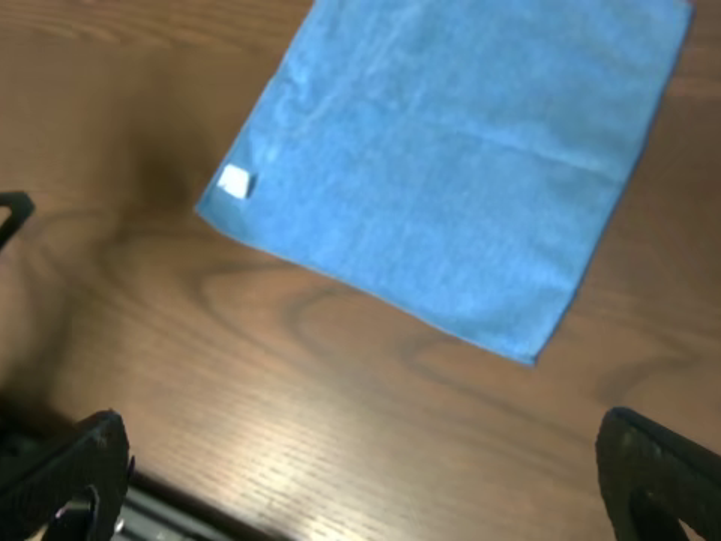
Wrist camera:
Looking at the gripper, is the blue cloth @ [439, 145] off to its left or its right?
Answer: right
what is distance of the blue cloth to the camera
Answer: 0.382 m
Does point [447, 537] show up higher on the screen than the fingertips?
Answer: no
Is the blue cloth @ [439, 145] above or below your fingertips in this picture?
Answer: above
